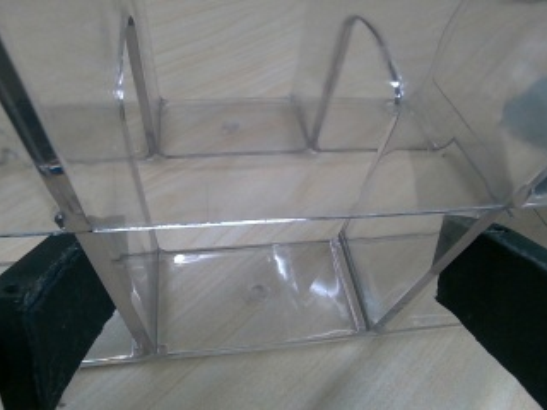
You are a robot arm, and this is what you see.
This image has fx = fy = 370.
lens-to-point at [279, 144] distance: 203 mm
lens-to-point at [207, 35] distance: 273 mm
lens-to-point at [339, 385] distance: 130 mm
